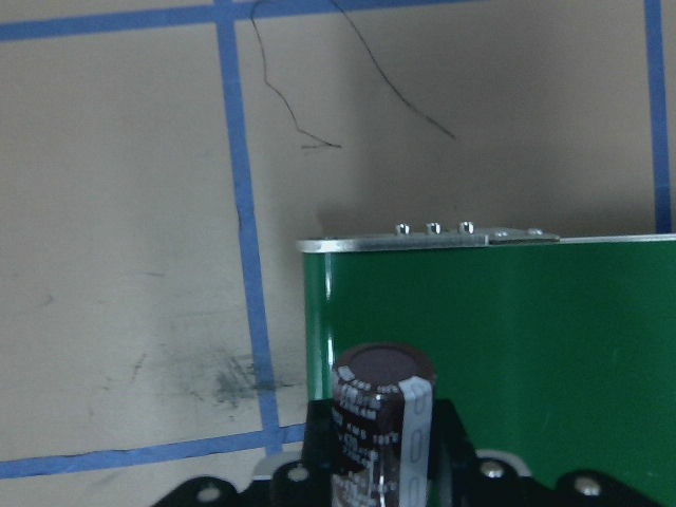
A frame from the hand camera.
Query: Depth-wise, the spot at (198, 58) or the spot at (601, 337): which comes first?
Result: The spot at (601, 337).
Query: How much distance separates the camera from the spot at (4, 93)? Measure in m. Round it.
Result: ~0.27 m.
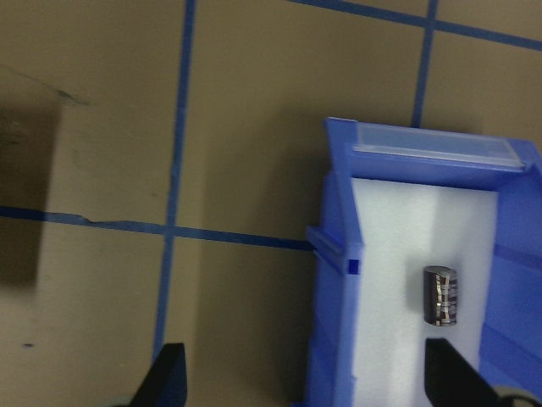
Query: Depth-wise, the spot at (439, 356) or the spot at (513, 358): which comes first?
Result: The spot at (439, 356).
Query: How much distance separates the camera from the spot at (438, 216)? Measure in m. Round it.
Result: ~0.37 m.
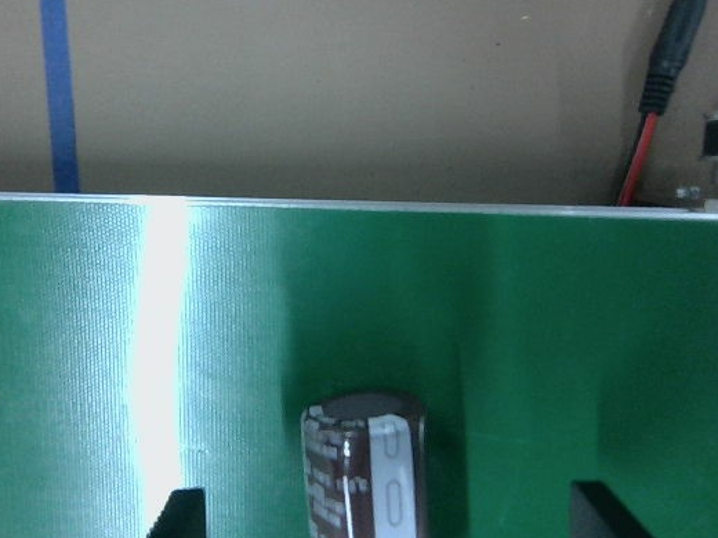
Query: Depth-wise, the spot at (543, 489) or the spot at (648, 535): which comes first?
Result: The spot at (648, 535).
Query: How much distance separates the camera from the spot at (211, 517)? Measure in m. Round it.
Result: ~0.18 m.
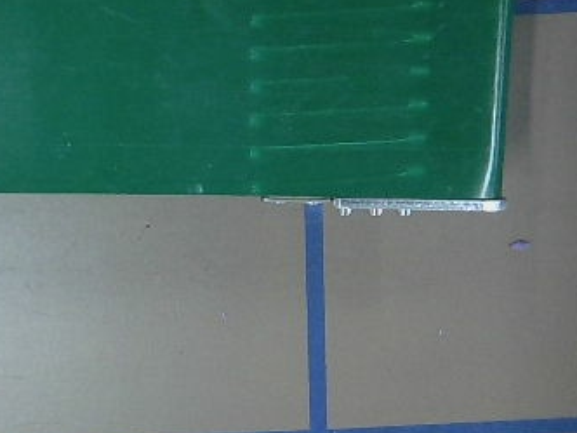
Query: Depth-wise, the spot at (306, 143) or the spot at (56, 293): which comes first?
Result: The spot at (306, 143).
Query: How much distance separates the camera from the spot at (397, 426)? Measure in m. Round it.
Result: ~0.47 m.
